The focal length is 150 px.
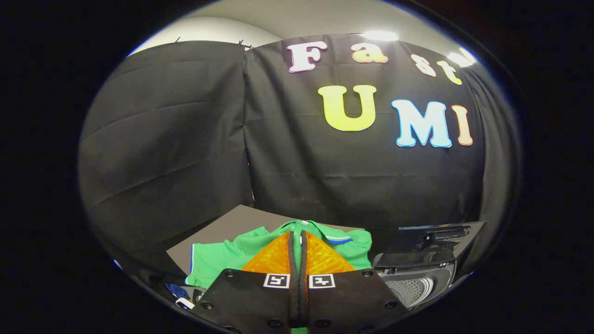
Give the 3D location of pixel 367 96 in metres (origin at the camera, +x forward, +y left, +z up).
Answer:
(0.705, -0.382, 0.506)

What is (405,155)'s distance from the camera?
2.289 feet

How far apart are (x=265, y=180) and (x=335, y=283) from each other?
91.2cm

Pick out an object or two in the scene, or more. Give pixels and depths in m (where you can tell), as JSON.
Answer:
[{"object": "green shirt", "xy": [223, 260]}, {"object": "washer", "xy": [417, 283]}, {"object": "grey board", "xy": [232, 222], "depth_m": 0.350}]

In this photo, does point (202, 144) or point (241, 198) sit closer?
point (202, 144)

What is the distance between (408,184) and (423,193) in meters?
0.140

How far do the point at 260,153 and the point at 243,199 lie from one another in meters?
0.349

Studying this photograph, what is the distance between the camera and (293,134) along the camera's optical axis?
87.0 centimetres

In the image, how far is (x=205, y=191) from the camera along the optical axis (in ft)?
2.237

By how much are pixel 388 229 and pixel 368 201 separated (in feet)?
0.966

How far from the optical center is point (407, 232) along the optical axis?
277 mm

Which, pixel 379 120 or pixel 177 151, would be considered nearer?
pixel 177 151

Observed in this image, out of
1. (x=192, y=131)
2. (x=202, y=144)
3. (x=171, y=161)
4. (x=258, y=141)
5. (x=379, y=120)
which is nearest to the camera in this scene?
(x=171, y=161)

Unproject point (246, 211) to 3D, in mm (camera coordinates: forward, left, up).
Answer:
(411, 159, -127)

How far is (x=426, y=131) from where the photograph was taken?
0.602 meters

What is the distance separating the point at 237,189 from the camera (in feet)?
2.812

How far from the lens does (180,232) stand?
556mm

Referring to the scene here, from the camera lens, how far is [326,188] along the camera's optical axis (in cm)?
90.6
